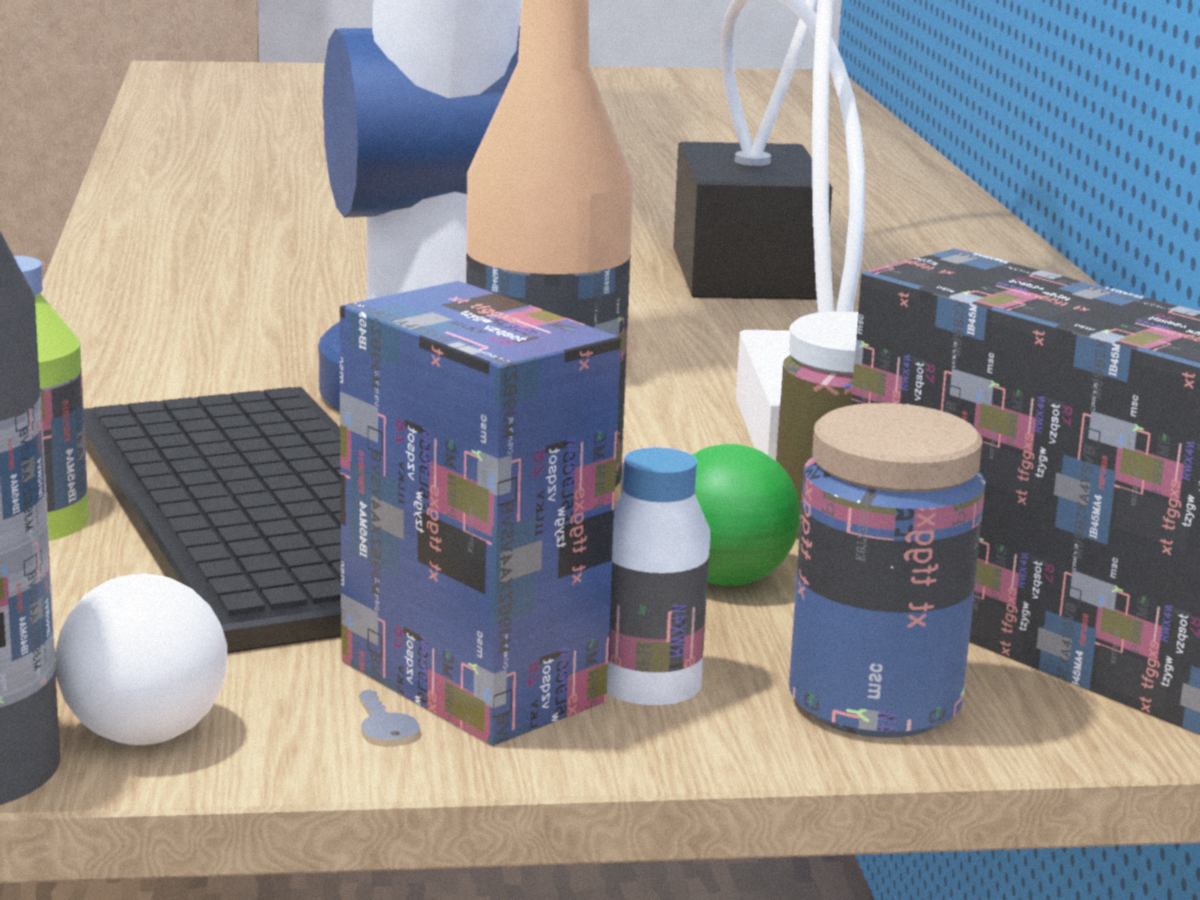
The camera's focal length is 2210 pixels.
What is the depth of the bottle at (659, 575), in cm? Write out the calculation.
True size ≈ 10.7 cm
Opposite edges: (654, 704), (664, 448)
Size in pixels = √((664 − 654)² + (704 − 448)²) = 256 px
Depth = focal length × true size ÷ size in pixels = 2210 × 10.7 ÷ 256 = 92.4 cm
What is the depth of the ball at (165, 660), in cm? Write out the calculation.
True size ≈ 6.5 cm
Opposite edges: (55, 660), (226, 660)
Size in pixels = 226 − 55 = 171 px
Depth = focal length × true size ÷ size in pixels = 2210 × 6.5 ÷ 171 = 84.0 cm
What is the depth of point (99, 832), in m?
0.828
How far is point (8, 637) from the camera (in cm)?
81.0
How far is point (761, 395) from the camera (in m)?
1.195
